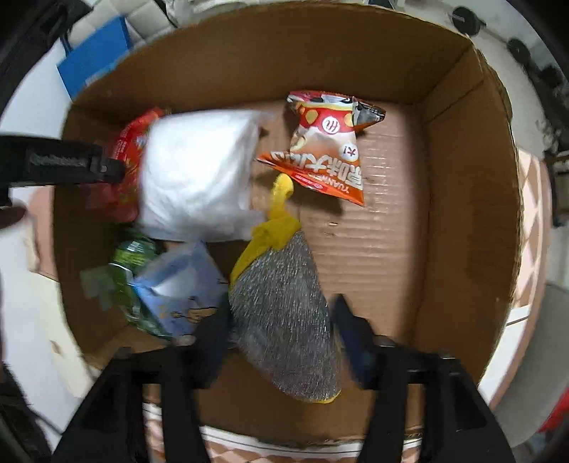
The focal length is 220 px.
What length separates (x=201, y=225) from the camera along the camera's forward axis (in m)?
0.142

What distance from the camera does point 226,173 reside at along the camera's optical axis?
0.133 metres

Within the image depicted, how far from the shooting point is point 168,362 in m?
0.060

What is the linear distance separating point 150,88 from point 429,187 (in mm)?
248

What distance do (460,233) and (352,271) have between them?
9.4 cm

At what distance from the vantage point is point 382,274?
0.171m

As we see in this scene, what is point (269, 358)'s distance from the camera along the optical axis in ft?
0.331

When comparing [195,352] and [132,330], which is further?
[132,330]

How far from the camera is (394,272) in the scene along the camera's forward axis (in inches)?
6.65

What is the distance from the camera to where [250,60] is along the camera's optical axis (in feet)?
0.363

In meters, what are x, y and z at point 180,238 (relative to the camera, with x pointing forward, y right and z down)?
(0.149, -0.076, -0.002)

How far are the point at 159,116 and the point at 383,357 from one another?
0.229 m

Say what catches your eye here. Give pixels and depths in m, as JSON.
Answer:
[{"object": "cardboard box", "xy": [462, 185], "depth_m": 0.112}, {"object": "silver scrubbing cloth", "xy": [285, 313], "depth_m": 0.098}]

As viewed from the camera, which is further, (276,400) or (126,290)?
(126,290)

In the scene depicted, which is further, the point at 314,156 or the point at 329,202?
the point at 329,202

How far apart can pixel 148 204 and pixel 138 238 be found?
0.037m

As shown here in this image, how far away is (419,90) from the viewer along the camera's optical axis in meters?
0.119

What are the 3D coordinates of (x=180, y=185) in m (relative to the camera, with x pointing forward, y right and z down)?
(0.131, -0.069, -0.037)
